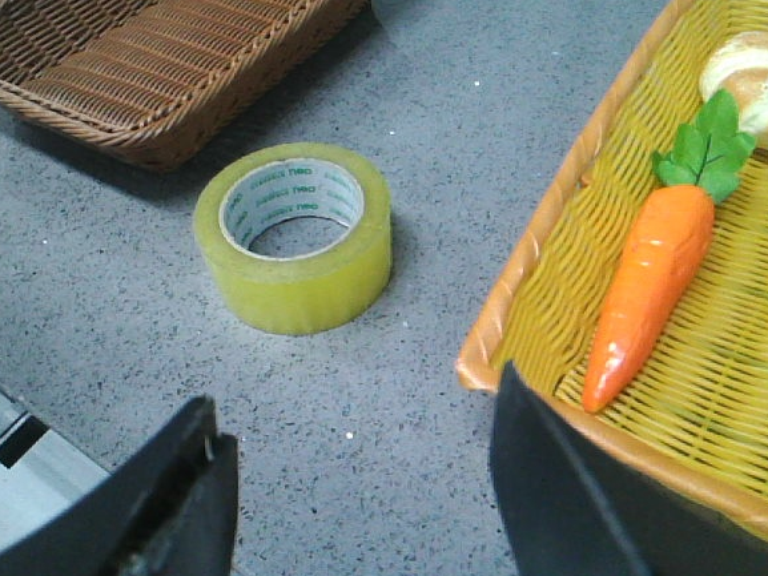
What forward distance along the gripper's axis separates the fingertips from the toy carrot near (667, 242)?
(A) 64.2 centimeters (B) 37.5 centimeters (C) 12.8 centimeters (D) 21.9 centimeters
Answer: D
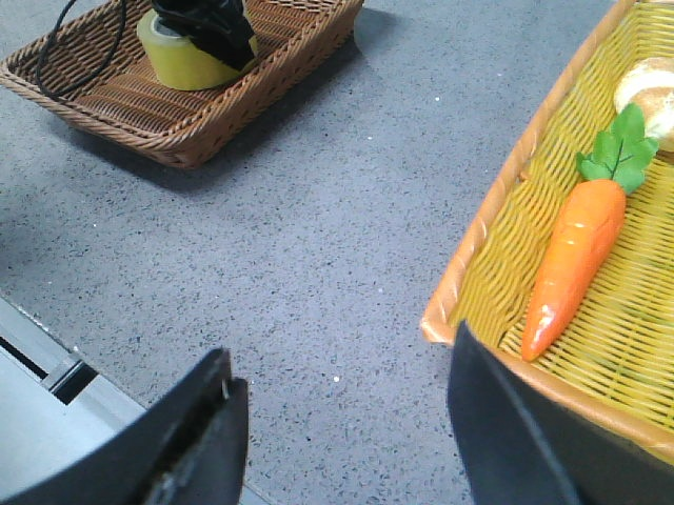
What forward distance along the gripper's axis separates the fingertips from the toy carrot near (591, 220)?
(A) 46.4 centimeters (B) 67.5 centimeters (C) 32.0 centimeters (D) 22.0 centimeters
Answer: D
